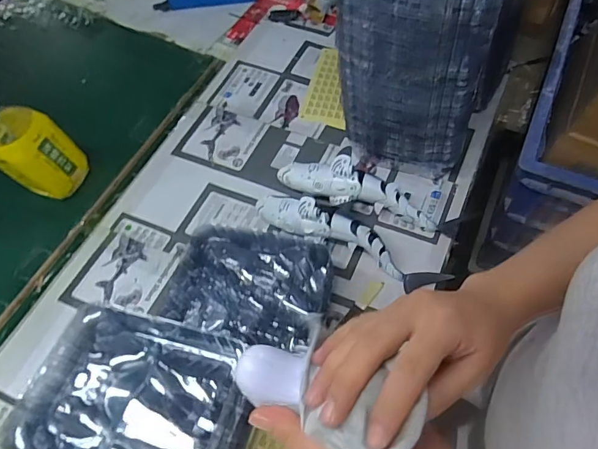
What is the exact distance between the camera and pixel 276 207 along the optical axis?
711mm

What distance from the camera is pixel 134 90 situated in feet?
3.146

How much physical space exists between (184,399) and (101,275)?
0.350m

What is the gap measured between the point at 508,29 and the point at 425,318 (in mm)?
647

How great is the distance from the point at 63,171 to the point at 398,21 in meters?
0.602

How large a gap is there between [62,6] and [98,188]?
1.750 ft

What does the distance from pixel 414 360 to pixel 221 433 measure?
309mm

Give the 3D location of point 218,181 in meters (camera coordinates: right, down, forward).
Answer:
(-0.139, -0.079, 0.821)

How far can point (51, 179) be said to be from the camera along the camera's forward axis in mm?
791

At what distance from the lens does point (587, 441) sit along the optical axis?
19.4 centimetres

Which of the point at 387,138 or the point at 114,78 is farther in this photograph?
the point at 114,78

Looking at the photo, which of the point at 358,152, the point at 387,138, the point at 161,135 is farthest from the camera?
the point at 161,135

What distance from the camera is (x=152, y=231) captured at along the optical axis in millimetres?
786

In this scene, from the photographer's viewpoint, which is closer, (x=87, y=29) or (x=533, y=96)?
(x=533, y=96)

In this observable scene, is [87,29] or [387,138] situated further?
[87,29]

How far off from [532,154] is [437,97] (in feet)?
0.660

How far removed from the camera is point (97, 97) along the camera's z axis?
961 millimetres

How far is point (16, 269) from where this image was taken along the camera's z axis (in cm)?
78.1

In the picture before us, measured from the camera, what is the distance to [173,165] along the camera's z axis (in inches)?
33.48

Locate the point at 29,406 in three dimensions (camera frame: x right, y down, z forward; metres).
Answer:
(-0.269, 0.186, 0.493)

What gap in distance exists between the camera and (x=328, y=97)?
87.9cm

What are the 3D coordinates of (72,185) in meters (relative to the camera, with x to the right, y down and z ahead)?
(-0.383, -0.068, 0.823)

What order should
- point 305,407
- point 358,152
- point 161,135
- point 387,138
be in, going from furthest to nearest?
point 161,135 → point 358,152 → point 387,138 → point 305,407
